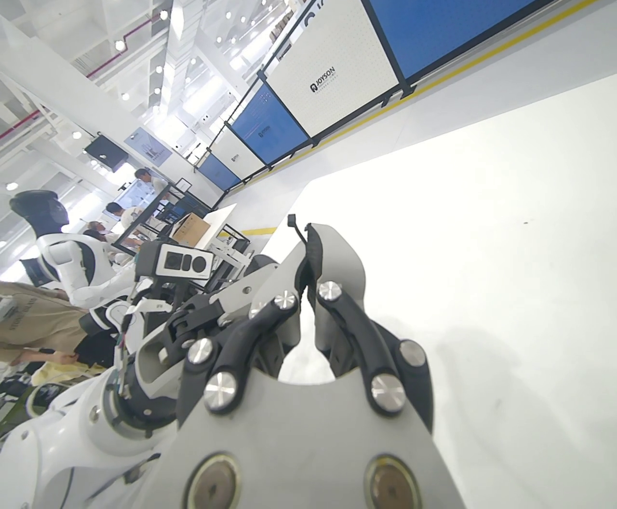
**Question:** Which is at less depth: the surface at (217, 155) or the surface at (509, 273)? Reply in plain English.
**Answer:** Looking at the surface at (217, 155) and the surface at (509, 273), what sits nearer the lens is the surface at (509, 273).

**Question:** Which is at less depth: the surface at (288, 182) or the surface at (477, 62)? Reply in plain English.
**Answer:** Looking at the surface at (288, 182) and the surface at (477, 62), what sits nearer the lens is the surface at (477, 62).

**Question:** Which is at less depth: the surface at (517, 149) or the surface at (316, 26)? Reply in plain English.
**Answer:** Looking at the surface at (517, 149) and the surface at (316, 26), what sits nearer the lens is the surface at (517, 149).

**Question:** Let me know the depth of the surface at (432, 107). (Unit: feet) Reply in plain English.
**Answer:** Relative to the camera, the surface at (432, 107) sits at a depth of 5.5 feet.

